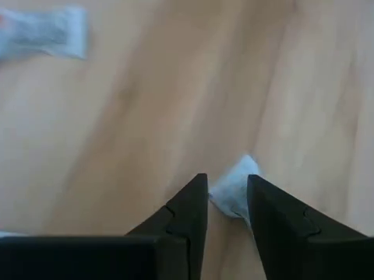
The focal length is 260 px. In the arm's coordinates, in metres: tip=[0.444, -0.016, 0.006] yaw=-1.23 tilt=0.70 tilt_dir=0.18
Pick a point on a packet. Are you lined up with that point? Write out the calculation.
Packet: at (232, 193)
Spot straight below the gripper: (222, 187)
Gap right in the image ≈ 0.004 m
Gap up in the image ≈ -0.003 m
Image right, in the arm's axes = (cos(yaw), sin(yaw)) = (cos(-1.23), sin(-1.23)) = (0.334, -0.942)
Image up, in the arm's axes = (-sin(yaw), cos(yaw)) = (0.942, 0.334)
Move = gap right × image right + gap up × image up = 0.004 × (0.334, -0.942) + (-0.003) × (0.942, 0.334) = (-0.001, -0.005) m
New position = tip + move = (0.444, -0.016) + (-0.001, -0.005) = (0.443, -0.021) m
Length of the move = √((-0.001)² + (-0.005)²) = 0.005 m
Lined up (within 0.02 m)? 0.005 < 0.02, so yes
